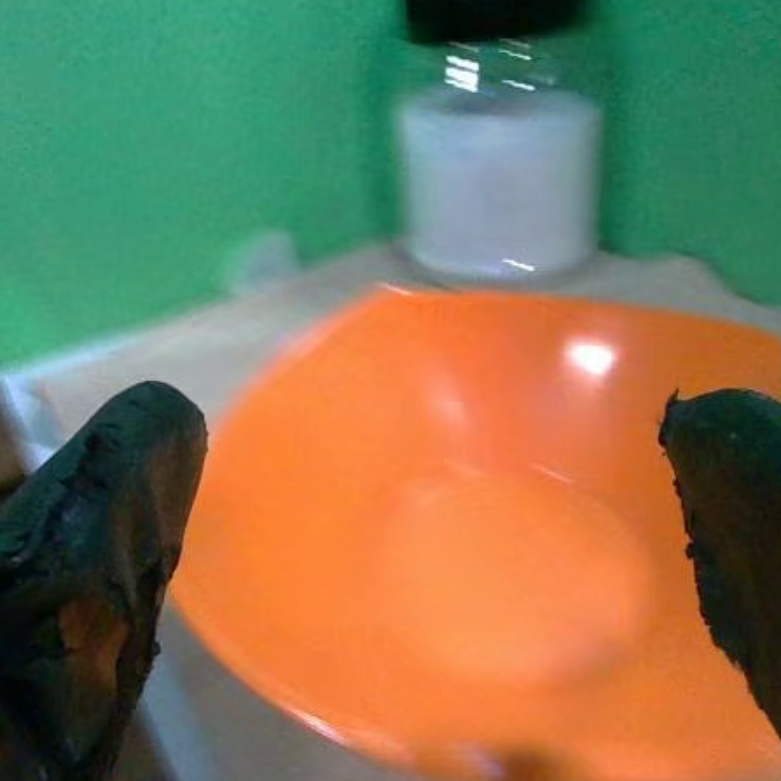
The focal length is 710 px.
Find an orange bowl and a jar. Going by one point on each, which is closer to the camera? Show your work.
Orange bowl: at (435, 561), depth ~ 24.0 cm
Jar: at (498, 124), depth ~ 35.0 cm
Compare the depths: 24.0 < 35.0
Closer to the camera: orange bowl
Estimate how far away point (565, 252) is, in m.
0.392
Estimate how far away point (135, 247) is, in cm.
38.9
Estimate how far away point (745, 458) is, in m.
0.079
